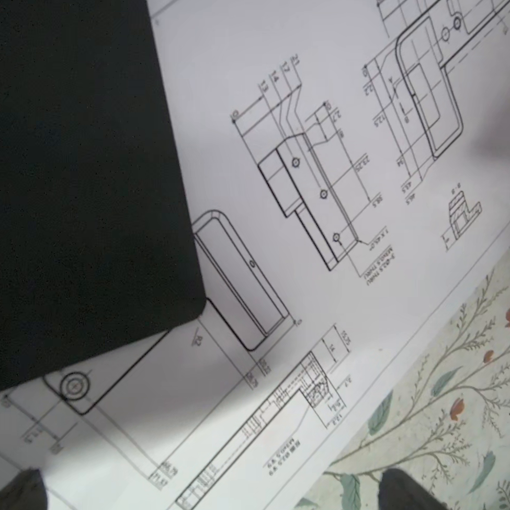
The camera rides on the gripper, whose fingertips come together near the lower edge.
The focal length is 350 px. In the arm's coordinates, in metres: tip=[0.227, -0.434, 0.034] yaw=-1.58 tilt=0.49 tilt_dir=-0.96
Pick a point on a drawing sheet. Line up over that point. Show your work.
Drawing sheet: at (376, 105)
Going straight down, the gripper lands at: (178, 432)
Gap right in the image: about 0.077 m
Gap up in the image: about 0.106 m
Image right, in the arm's axes = (cos(yaw), sin(yaw)) = (cos(-1.58), sin(-1.58)) = (-0.009, -1.000)
Image up, in the arm's axes = (-sin(yaw), cos(yaw)) = (1.000, -0.009)
Move = gap right * image right + gap up * image up = 0.077 * (-0.009, -1.000) + 0.106 * (1.000, -0.009) = (0.105, -0.078) m
New position = tip + move = (0.227, -0.434) + (0.105, -0.078) = (0.332, -0.512) m
Distance to move = sqrt(0.105^2 + (-0.078)^2) = 0.131 m
Lined up before the move (within 0.02 m)? 0.131 >= 0.02, so no
